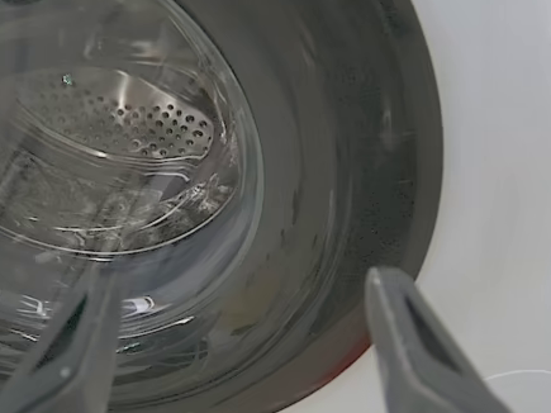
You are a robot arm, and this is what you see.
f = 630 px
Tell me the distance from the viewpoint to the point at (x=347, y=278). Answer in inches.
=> Somewhere near 15.9in.
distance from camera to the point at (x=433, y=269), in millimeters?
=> The point at (x=433, y=269) sits about 449mm away.
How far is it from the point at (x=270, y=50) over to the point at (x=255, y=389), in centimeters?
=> Around 25.7cm.
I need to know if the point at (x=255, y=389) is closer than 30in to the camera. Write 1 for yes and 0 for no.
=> 1
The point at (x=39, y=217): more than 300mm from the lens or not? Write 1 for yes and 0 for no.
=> 1
